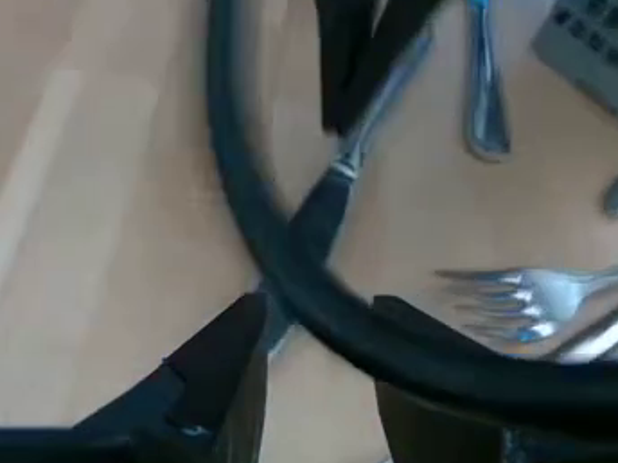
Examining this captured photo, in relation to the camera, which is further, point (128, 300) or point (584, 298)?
point (584, 298)

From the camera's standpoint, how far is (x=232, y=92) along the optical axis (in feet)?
0.818

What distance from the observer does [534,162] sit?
266 millimetres

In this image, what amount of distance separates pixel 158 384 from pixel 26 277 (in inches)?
5.49

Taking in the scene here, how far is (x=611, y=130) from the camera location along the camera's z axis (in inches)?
11.34

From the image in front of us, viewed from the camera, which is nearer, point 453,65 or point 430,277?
point 430,277

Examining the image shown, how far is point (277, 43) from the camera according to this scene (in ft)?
0.890

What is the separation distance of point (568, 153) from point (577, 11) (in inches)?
2.79

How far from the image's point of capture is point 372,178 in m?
0.242

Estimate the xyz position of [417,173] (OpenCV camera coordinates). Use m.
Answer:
(0.044, -0.024, 0.248)

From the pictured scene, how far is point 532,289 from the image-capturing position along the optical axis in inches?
8.90

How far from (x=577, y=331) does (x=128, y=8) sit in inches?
9.20

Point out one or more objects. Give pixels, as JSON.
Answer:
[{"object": "black cable", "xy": [263, 235]}]

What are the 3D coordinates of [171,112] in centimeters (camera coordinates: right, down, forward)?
(-5.7, -5.0, 23.6)

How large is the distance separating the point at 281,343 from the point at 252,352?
11.3 centimetres

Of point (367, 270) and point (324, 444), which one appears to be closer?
point (324, 444)

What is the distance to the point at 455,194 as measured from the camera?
0.807ft

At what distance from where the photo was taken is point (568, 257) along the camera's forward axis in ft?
0.791
